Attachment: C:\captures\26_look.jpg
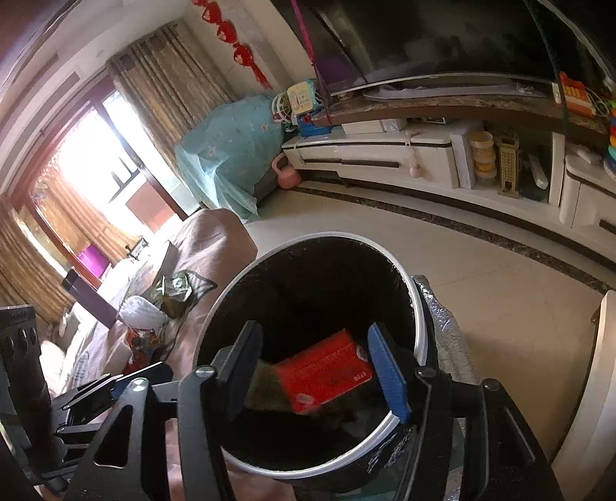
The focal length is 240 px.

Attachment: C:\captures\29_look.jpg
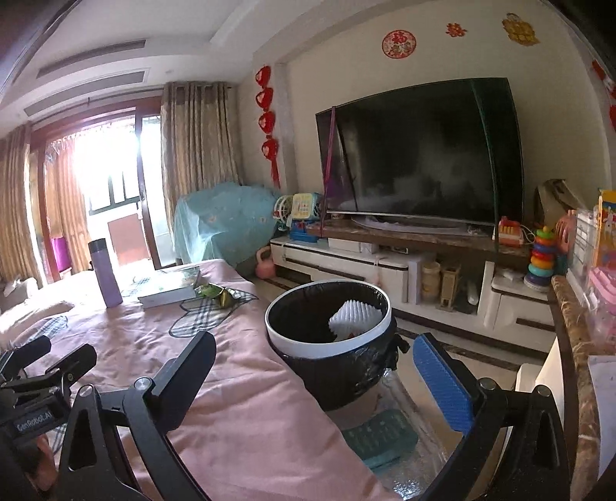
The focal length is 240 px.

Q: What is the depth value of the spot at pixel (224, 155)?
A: approximately 95.0in
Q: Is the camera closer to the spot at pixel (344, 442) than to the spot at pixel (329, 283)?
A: yes
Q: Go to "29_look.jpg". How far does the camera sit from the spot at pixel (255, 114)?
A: approximately 83.6in
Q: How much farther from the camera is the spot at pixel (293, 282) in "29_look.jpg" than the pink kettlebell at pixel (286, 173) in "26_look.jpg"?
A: 9.2in
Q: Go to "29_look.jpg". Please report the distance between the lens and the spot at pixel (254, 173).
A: approximately 95.6in
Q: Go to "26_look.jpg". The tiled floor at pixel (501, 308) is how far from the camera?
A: approximately 19.4in
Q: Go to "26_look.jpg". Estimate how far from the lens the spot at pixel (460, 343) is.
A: approximately 13.4in
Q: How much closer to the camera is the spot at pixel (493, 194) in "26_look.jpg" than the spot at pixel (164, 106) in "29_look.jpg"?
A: 44.8in
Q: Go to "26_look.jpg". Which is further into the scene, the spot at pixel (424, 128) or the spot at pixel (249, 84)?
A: the spot at pixel (249, 84)
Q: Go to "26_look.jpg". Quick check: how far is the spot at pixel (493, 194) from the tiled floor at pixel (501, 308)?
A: approximately 15.6in
